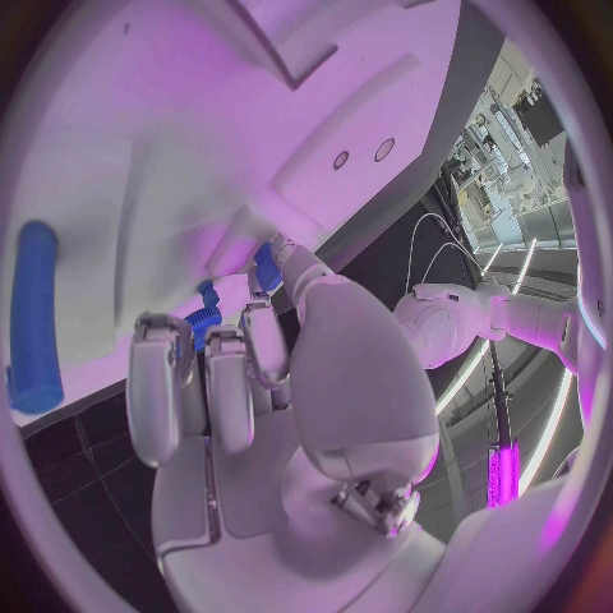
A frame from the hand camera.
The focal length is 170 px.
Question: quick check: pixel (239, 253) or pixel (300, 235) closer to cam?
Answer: pixel (239, 253)

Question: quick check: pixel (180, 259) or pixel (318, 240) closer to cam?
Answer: pixel (180, 259)

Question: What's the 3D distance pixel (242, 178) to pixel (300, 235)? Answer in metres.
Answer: 0.096 meters

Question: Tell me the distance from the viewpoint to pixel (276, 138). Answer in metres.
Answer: 0.067 meters

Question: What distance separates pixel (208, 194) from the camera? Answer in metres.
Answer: 0.069 meters

